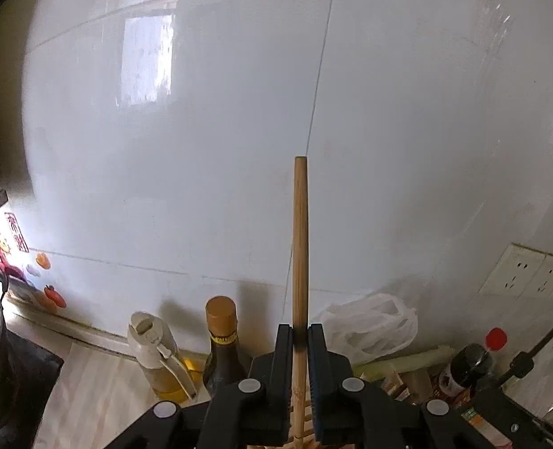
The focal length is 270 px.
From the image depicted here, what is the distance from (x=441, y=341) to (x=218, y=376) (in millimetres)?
332

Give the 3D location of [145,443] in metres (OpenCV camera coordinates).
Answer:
(-0.037, 0.056, 0.047)

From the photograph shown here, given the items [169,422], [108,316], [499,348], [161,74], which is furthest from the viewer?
[108,316]

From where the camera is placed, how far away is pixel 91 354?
37.8cm

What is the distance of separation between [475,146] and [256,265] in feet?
0.812

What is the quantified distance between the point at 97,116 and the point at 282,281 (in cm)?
26.0

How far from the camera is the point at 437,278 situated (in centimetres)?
26.4

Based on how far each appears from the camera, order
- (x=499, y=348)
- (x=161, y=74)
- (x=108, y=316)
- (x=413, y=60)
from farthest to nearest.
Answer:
(x=108, y=316) → (x=499, y=348) → (x=161, y=74) → (x=413, y=60)

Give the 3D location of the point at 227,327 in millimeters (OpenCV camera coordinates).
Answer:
(-52, 102, 254)

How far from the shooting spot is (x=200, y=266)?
0.939ft

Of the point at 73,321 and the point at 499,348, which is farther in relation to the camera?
the point at 73,321

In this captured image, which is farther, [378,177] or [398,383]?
[398,383]

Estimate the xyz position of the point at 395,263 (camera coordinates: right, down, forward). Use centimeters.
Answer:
(12.5, 3.9, 26.0)

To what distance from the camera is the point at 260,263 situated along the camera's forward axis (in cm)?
27.6

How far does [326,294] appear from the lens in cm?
29.1

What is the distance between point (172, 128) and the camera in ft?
0.679

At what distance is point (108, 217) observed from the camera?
259 mm

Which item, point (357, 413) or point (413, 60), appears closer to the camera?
point (357, 413)

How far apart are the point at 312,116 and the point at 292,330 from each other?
0.157 m

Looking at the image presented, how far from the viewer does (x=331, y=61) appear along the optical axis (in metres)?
0.170

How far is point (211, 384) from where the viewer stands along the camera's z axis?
297mm

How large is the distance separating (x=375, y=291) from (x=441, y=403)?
0.783ft

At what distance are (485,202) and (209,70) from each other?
10.99 inches
